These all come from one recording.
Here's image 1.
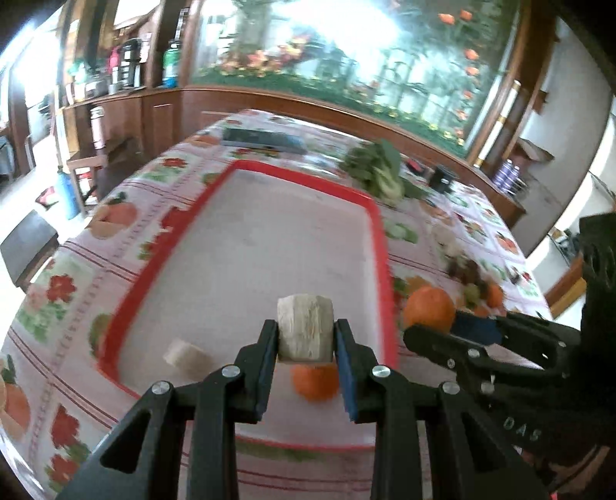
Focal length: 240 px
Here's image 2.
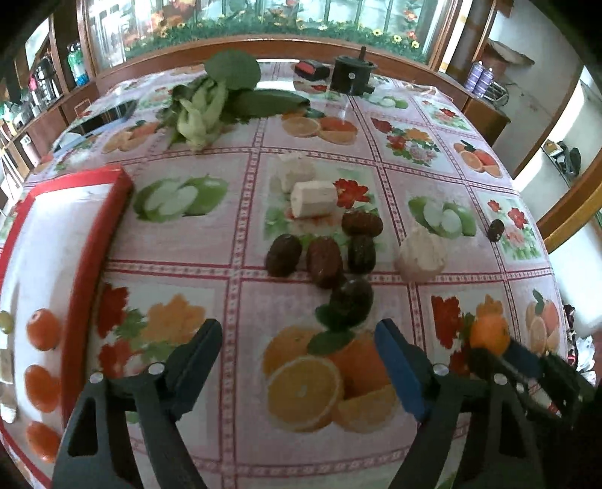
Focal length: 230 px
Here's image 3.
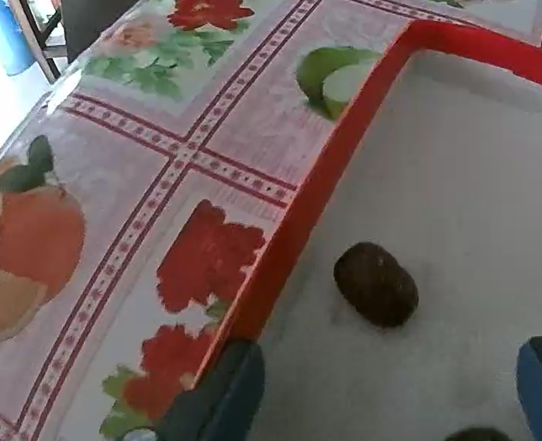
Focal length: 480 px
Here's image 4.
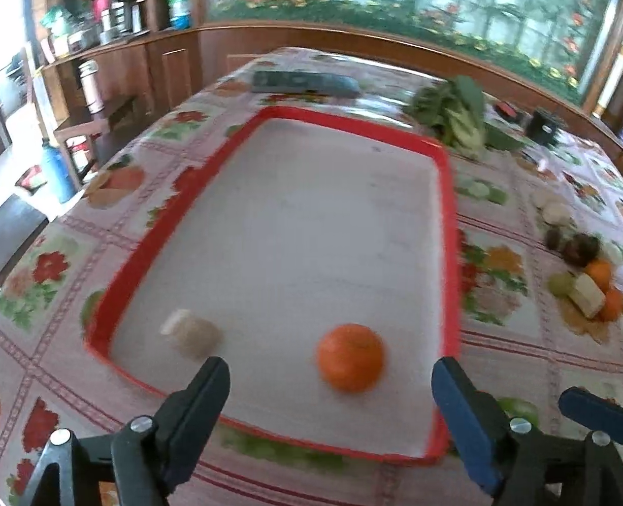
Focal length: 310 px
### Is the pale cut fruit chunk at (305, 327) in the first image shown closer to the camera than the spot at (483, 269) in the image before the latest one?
yep

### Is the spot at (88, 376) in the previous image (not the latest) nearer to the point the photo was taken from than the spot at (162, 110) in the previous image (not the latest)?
yep

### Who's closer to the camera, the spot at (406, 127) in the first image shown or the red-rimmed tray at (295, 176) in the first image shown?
the red-rimmed tray at (295, 176) in the first image shown

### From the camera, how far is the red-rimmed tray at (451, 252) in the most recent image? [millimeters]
approximately 204 mm

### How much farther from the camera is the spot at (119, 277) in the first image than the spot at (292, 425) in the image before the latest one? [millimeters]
42 mm

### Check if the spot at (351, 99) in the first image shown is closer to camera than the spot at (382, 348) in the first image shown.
nope

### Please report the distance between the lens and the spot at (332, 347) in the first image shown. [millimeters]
approximately 108 mm

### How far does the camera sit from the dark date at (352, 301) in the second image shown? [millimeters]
approximately 121 mm

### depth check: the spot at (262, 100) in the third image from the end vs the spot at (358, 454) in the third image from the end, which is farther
the spot at (262, 100) in the third image from the end

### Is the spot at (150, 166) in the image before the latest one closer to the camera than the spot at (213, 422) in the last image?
nope

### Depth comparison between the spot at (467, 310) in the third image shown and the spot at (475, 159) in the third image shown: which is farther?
the spot at (475, 159) in the third image shown

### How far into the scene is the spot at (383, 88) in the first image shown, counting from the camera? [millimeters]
approximately 983 mm

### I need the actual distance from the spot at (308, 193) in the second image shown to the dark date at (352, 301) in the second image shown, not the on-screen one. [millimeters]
approximately 74 mm

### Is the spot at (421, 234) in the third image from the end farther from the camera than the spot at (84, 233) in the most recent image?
nope

